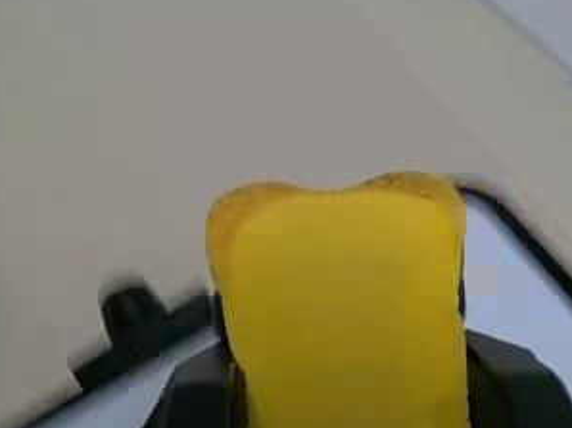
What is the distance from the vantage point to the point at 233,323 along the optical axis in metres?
0.089

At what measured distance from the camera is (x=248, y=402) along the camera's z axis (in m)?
0.085

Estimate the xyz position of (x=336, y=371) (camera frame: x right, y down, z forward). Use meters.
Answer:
(0.006, 0.017, 0.083)

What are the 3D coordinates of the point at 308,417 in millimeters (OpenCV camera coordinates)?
(2, 22, 82)

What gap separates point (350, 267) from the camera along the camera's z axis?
0.089m

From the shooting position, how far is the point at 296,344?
85mm

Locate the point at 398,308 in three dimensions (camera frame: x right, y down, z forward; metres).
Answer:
(0.013, 0.011, 0.087)

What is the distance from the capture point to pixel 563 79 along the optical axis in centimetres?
64.9

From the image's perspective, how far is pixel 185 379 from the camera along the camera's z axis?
8.7 cm

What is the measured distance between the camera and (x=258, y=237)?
9.3cm

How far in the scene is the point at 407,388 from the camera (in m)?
0.084

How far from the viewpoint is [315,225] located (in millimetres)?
92
